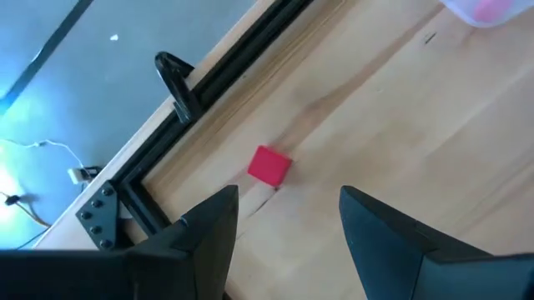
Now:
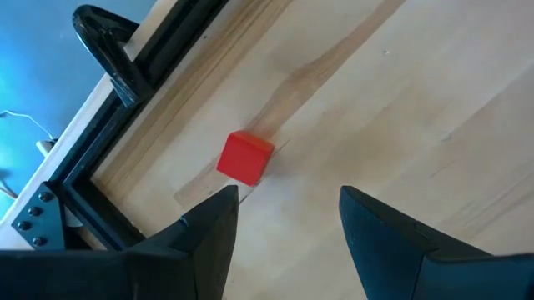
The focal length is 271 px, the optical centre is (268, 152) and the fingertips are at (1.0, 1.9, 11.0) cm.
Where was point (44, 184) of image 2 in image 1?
[108, 182]
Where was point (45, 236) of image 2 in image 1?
[101, 225]
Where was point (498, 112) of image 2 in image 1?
[467, 138]
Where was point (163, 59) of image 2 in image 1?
[212, 90]
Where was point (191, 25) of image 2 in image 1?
[235, 68]
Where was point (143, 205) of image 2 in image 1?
[180, 204]
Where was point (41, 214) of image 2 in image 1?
[101, 206]
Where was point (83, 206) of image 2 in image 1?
[135, 201]
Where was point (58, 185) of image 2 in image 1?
[118, 183]
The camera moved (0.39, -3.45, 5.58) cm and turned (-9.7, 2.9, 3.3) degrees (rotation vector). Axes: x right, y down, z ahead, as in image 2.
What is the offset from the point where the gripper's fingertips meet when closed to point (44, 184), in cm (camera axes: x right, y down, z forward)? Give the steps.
Same point in image 1: (108, 182)
Lens distortion: small
Without the rotation = (108, 182) rotated by (9.7, -2.9, -3.3) degrees = (91, 146)
Parallax in x = 91 - 44 = 47 px
Pixels from centre = 91 - 268 = -177 px
Depth = (focal length · move right - pixels from centre · move ahead) / parallax = (271 · 0.39 - (-177) · 5.58) / 47 = (105.69 - (-987.66)) / 47 = 1093.35 / 47 = 23.3 cm
Right of the camera ≈ -19.6 cm
Down from the camera ≈ 2.8 cm
From the fingertips = (right, down, depth) - fingertips = (-19.6, 2.8, 23.3) - (1.0, 1.9, 11.0) = (-20.6, 0.9, 12.3) cm
Would closing now pinch that exact spot? no
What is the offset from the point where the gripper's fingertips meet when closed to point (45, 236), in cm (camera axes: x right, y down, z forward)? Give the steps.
Same point in image 1: (101, 225)
Lens distortion: small
Without the rotation = (101, 225) rotated by (9.7, -2.9, -3.3) degrees = (91, 189)
Parallax in y = 189 - 236 = -47 px
Pixels from centre = 189 - 152 = 37 px
Depth = (focal length · move down - pixels from centre · move ahead) / parallax = (271 · (-3.45) - 37 · 5.58) / (-47) = (-934.95 - 206.46) / (-47) = -1141.41 / (-47) = 24.3 cm
Right of the camera ≈ -20.3 cm
Down from the camera ≈ 7.6 cm
From the fingertips = (right, down, depth) - fingertips = (-20.3, 7.6, 24.3) - (1.0, 1.9, 11.0) = (-21.3, 5.7, 13.3) cm
Would closing now pinch that exact spot? no
